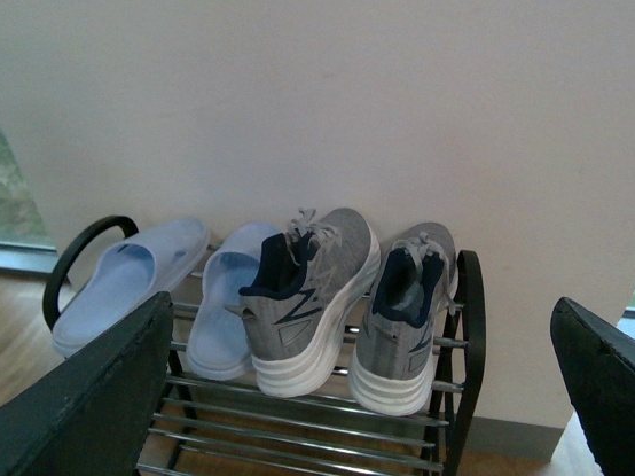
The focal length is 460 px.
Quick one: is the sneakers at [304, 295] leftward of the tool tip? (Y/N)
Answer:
Y.
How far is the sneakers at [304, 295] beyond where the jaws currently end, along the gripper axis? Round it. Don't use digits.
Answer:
Twenty-seven centimetres.
